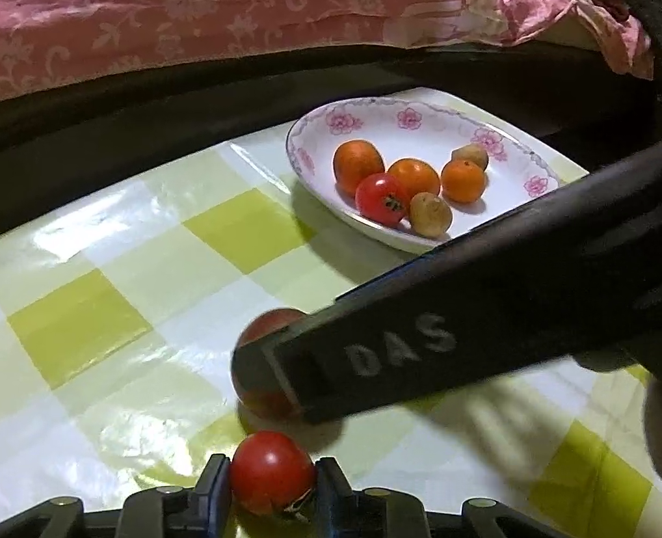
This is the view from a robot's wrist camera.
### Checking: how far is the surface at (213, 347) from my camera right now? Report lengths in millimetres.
205 mm

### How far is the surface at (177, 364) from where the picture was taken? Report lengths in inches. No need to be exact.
8 in

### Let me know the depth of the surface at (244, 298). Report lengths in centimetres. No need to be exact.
23 cm

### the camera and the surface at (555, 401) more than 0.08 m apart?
yes

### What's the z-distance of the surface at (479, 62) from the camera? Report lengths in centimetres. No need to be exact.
52 cm

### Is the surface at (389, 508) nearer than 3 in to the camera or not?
no

